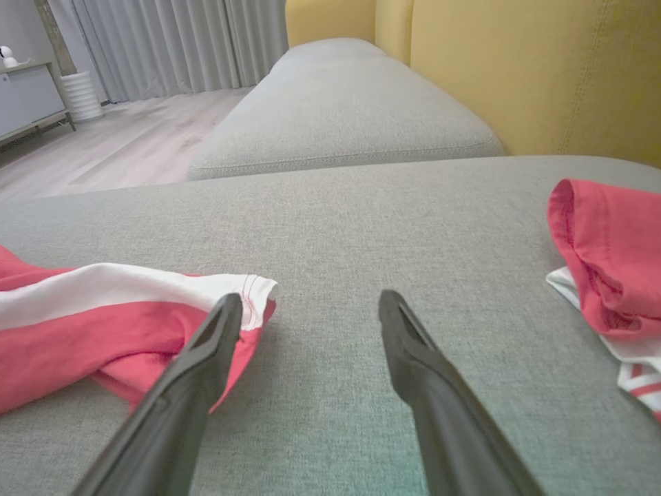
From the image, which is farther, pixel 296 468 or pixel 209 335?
pixel 296 468

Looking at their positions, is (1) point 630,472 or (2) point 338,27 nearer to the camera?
(1) point 630,472

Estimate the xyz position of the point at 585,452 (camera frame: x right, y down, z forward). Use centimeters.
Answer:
(9.8, 7.8, 12.7)

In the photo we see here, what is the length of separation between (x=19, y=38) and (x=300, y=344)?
3470mm

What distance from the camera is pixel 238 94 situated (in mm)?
3063

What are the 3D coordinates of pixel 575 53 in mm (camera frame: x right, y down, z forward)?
(311, -246, 459)

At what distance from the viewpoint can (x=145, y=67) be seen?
3280 millimetres

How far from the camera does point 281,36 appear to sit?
319.7cm

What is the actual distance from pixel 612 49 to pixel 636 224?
1.209 ft

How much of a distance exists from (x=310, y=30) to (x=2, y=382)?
277.6cm

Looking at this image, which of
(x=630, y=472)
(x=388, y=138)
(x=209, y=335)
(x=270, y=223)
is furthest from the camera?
(x=388, y=138)

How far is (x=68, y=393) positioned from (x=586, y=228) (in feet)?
0.952

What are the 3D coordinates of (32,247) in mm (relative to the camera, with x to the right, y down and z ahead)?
(-258, -1, 272)

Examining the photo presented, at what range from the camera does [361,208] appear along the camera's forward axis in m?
0.287

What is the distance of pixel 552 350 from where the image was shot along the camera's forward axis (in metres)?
0.164

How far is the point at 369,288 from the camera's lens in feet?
0.667

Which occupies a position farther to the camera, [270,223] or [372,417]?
[270,223]

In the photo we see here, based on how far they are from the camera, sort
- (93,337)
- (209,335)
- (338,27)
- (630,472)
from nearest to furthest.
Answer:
1. (209,335)
2. (630,472)
3. (93,337)
4. (338,27)

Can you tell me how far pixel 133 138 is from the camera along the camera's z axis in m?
2.145

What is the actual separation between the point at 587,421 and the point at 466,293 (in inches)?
3.14

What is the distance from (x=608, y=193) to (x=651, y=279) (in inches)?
2.30

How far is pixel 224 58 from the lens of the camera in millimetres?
3269

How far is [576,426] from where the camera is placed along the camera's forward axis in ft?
0.445
